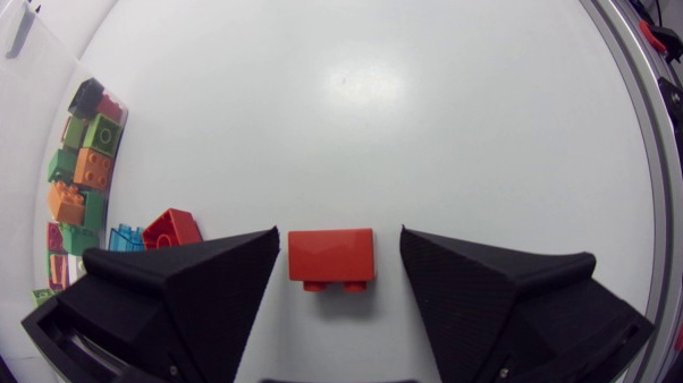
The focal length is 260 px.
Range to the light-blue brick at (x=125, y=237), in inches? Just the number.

4.5

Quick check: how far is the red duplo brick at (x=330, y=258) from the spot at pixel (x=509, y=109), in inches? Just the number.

4.9

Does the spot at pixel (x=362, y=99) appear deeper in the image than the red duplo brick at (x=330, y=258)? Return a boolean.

true

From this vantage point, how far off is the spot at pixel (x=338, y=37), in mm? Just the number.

147

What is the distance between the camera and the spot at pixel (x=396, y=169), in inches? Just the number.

4.9

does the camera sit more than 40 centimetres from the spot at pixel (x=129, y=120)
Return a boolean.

false

